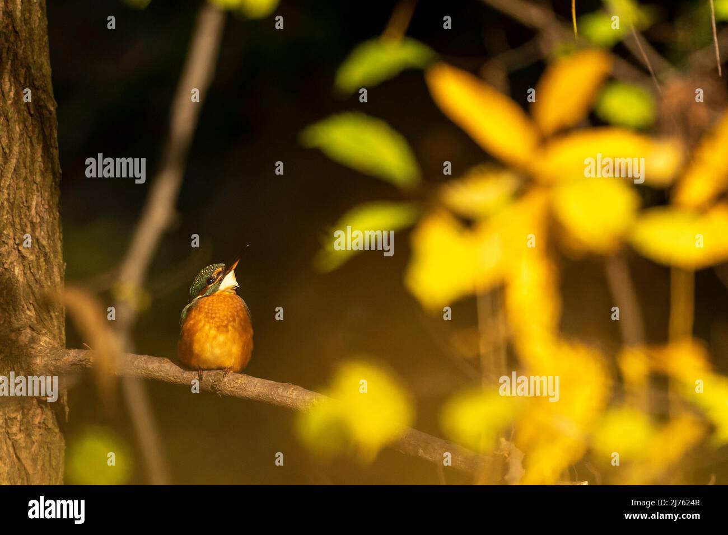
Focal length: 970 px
Input: need width of the green leaf @ (364, 147)
Report lengths in cm.
Output: The real-world width of the green leaf @ (364, 147) is close to 3.3cm.
Input: So how long's the green leaf @ (364, 147) (cm)?
Output: The estimated length of the green leaf @ (364, 147) is 7.2cm.
